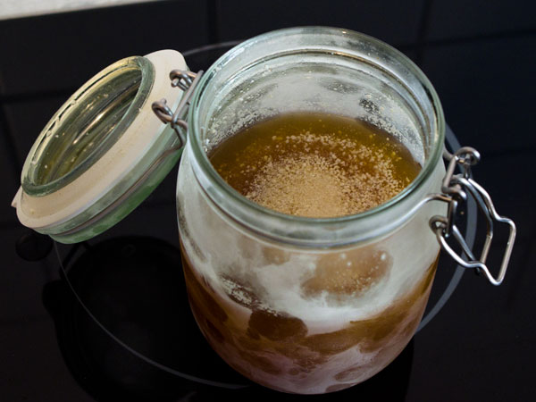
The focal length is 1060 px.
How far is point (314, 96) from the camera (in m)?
0.49
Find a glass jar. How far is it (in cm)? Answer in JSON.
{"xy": [246, 245], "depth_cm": 40.8}
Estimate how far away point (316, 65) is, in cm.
46.6
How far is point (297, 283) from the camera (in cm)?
40.7
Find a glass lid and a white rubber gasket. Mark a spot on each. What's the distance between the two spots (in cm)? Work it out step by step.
Glass lid: pixel (102, 150), depth ≈ 45.0 cm
White rubber gasket: pixel (110, 161), depth ≈ 44.8 cm
Gap across the image ≈ 0.6 cm
Depth gap = 45.0 - 44.8 = 0.2 cm
Total distance = sqrt(gap across the image^2 + depth gap^2) = sqrt(0.6^2 + 0.2^2) = 0.6 cm
